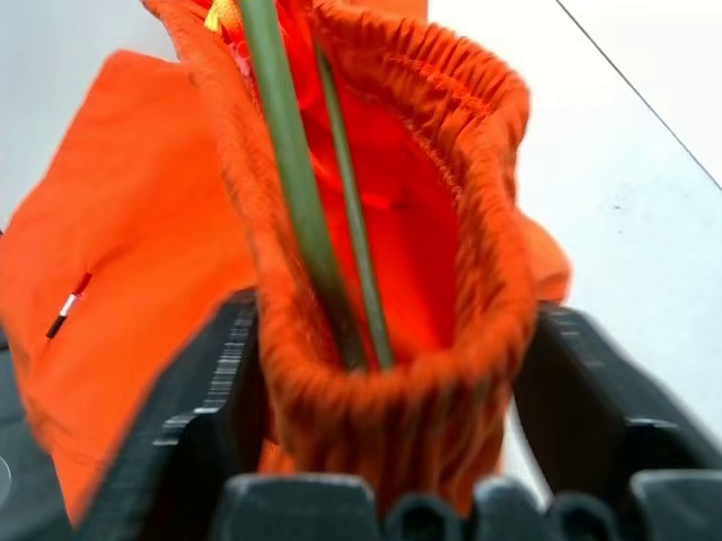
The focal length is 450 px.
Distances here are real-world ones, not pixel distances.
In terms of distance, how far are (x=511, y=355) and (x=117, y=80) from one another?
0.25m

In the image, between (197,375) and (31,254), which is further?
(31,254)

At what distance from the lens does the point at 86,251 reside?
0.20 meters

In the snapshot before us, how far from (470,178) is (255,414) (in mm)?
52

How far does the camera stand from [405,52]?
10.1 cm

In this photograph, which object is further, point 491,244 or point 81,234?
point 81,234

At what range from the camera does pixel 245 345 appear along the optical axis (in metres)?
0.07

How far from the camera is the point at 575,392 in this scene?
0.216 ft

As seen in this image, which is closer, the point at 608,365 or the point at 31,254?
the point at 608,365

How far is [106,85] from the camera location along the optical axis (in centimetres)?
23.1

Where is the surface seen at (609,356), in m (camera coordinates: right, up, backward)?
(0.038, -0.014, -0.067)

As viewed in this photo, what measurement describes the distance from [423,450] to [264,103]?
0.222ft

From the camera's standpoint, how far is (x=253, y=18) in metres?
0.09

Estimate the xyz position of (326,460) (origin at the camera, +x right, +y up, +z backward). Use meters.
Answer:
(-0.004, -0.027, -0.060)

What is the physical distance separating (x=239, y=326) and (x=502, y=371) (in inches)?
1.60

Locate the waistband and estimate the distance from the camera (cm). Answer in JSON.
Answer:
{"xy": [484, 224], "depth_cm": 6.9}

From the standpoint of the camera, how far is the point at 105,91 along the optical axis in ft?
0.76

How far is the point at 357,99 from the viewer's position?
12.1cm
